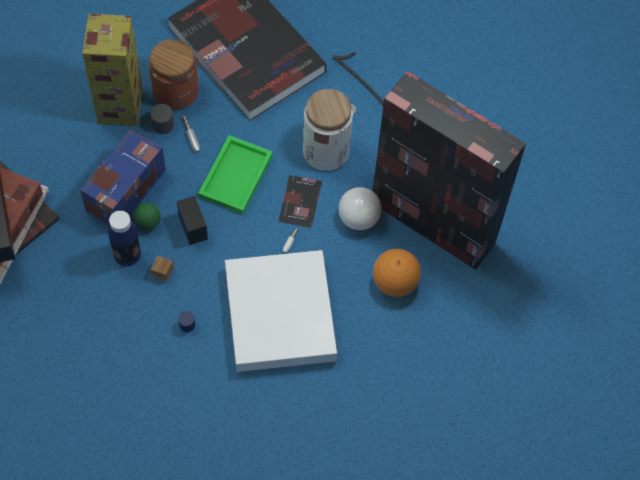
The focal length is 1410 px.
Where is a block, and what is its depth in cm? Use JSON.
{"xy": [192, 220], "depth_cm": 216.8}
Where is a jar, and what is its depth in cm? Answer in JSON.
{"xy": [327, 129], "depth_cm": 215.3}
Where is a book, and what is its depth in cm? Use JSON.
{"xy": [248, 51], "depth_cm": 233.4}
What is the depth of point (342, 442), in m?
2.063
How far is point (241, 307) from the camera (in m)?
2.121
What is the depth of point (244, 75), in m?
2.313
